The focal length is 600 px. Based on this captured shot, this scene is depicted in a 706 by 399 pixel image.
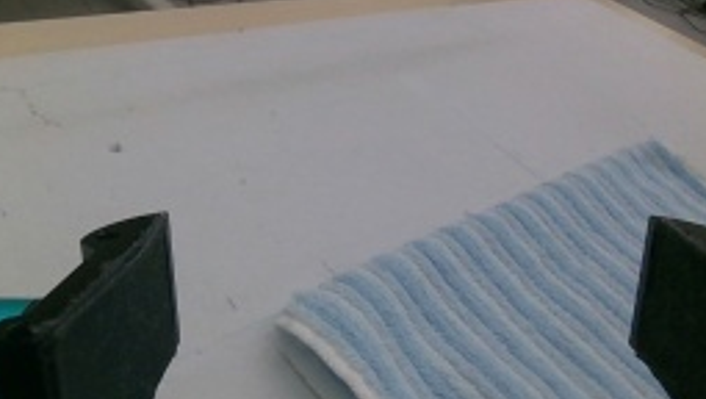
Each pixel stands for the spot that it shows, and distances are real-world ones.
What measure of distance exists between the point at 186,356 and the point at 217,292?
3.0 centimetres

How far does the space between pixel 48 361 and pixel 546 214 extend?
0.27m

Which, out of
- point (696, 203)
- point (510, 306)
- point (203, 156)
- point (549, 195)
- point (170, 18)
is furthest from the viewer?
point (170, 18)

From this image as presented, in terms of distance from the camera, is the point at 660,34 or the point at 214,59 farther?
the point at 660,34

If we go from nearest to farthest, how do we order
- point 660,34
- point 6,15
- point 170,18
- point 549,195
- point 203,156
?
point 203,156
point 549,195
point 170,18
point 660,34
point 6,15

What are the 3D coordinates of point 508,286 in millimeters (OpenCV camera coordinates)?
(65, 37, 253)

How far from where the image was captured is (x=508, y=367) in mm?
219

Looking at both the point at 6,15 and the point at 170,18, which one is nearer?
the point at 170,18

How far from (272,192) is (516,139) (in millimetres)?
159

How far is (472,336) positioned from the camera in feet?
0.74

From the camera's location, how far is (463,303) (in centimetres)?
24.1

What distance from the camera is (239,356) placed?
19.9 cm

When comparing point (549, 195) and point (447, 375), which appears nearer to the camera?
point (447, 375)

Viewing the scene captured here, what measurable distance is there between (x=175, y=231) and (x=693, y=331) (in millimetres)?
193

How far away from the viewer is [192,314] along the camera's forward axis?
0.682 feet

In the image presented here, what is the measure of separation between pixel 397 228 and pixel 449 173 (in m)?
0.06

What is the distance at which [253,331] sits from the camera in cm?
20.8

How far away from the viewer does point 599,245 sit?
0.29 m

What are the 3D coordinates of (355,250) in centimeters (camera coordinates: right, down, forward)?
(0.1, 2.2, 25.2)

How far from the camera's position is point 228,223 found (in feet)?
0.81

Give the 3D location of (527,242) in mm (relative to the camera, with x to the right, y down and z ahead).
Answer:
(80, 20, 278)

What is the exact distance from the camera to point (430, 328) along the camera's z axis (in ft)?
0.74
